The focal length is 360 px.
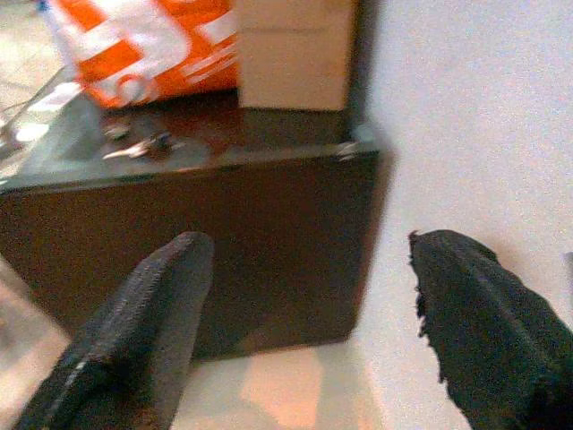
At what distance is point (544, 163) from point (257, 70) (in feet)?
1.33

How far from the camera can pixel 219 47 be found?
1.837 feet

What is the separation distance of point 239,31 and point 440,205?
35.8 cm

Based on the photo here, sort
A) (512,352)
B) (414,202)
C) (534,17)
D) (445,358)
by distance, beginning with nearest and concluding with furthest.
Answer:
(512,352) → (445,358) → (534,17) → (414,202)

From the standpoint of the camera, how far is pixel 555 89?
23.8 centimetres

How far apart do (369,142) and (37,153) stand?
47.3 centimetres

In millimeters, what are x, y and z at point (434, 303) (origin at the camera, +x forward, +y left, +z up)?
(91, -37, -23)

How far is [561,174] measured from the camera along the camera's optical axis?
0.788 feet

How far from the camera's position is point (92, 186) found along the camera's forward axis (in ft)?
1.51

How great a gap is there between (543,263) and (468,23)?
0.21 metres

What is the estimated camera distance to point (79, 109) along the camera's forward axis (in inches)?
24.07

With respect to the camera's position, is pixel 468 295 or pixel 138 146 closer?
pixel 468 295

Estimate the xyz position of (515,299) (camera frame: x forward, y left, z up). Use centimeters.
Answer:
(6.9, -4.4, -1.7)

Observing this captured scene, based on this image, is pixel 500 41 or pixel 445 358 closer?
pixel 445 358

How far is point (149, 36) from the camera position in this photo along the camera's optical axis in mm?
533

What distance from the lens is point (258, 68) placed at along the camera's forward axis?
53.7cm

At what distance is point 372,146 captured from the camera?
1.615 ft

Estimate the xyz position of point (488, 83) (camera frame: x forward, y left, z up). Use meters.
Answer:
(0.299, -0.168, 0.106)

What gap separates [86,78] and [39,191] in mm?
227

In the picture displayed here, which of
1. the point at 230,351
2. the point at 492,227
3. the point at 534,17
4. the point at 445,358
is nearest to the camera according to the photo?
the point at 445,358

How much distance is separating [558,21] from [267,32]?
358 millimetres

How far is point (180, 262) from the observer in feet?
0.26

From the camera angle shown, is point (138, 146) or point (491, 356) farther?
point (138, 146)
